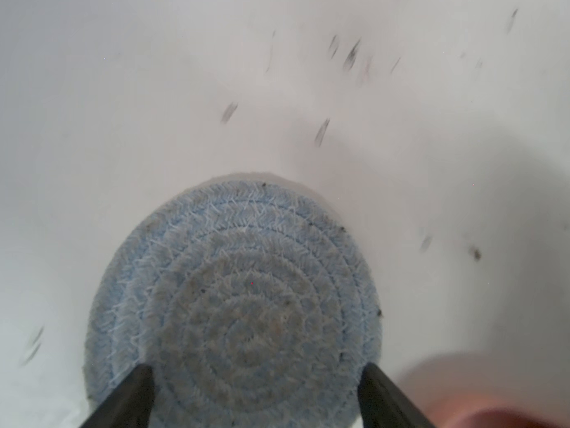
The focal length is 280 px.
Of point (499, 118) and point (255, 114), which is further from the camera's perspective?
point (499, 118)

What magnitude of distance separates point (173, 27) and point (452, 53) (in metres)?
0.123

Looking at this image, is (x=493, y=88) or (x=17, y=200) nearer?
(x=17, y=200)

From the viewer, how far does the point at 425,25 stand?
5.33 inches

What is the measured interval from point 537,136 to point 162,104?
0.167 m

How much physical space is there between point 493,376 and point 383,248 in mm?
68

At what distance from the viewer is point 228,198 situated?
0.098m

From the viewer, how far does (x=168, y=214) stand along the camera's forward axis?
0.307ft

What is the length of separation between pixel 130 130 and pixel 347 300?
0.330ft

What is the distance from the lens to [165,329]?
0.288 ft

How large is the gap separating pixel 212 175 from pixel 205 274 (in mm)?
36

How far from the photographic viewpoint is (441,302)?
123 millimetres

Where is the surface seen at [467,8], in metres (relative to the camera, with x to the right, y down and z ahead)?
(0.084, -0.090, 0.142)

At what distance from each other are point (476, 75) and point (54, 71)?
0.178m

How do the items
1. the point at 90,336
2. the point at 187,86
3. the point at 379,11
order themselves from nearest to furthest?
1. the point at 90,336
2. the point at 187,86
3. the point at 379,11

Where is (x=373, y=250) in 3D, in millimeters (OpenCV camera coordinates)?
(35, 14, 118)

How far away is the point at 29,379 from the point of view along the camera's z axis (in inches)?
3.28

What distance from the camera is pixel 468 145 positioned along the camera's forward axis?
133 mm

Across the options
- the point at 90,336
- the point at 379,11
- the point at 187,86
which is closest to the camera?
the point at 90,336

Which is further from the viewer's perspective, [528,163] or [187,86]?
[528,163]

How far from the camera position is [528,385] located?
0.421 feet

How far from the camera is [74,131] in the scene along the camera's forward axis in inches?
3.71

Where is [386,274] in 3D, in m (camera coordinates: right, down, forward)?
(0.040, 0.023, 0.118)
